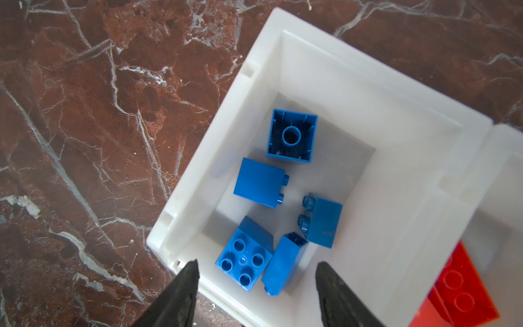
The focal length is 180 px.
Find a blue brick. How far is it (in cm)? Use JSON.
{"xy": [293, 126], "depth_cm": 13.1}
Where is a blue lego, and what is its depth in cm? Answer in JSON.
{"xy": [244, 259], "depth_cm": 13.3}
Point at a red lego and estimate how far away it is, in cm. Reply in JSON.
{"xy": [458, 295], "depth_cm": 13.3}
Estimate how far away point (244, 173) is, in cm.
15.9
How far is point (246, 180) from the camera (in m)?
0.158
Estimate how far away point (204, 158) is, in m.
0.103
